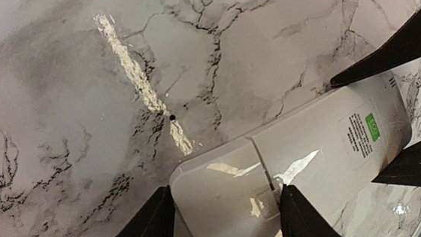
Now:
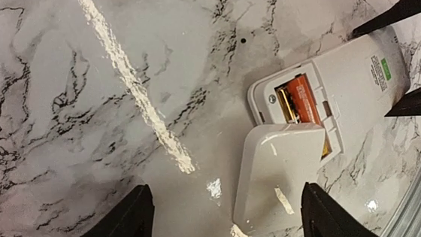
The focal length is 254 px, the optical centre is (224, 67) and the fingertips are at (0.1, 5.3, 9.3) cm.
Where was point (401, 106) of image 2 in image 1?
[391, 173]
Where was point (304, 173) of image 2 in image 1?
out of view
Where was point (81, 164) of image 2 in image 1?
out of view
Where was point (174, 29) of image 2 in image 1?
[93, 111]
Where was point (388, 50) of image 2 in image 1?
[378, 100]
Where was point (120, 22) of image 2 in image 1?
[41, 107]
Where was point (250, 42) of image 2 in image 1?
[182, 118]
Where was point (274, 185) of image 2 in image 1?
out of view
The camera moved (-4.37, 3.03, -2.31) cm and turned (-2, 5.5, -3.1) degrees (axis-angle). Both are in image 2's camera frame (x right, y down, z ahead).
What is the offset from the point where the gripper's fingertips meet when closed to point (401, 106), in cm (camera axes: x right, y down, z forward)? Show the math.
In image 1: (391, 173)
Lens distortion: too large to triangulate
Estimated depth: about 14.1 cm
Right of the camera: about 11.9 cm
Down from the camera: about 2.6 cm
From the fingertips = (right, down, depth) - fingertips = (11.9, 2.6, 14.1) - (0.1, 5.3, 9.3) = (11.8, -2.7, 4.8) cm
Would closing now pinch that exact spot? no
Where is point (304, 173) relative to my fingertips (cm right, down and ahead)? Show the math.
In image 1: out of view, so can't triangulate
Estimated depth: about 10.5 cm
Right of the camera: about 3.6 cm
Down from the camera: about 4.8 cm
From the fingertips = (right, down, depth) - fingertips = (3.6, 4.8, 10.5) - (0.1, 5.3, 9.3) = (3.5, -0.5, 1.2) cm
Would closing now pinch that exact spot? maybe
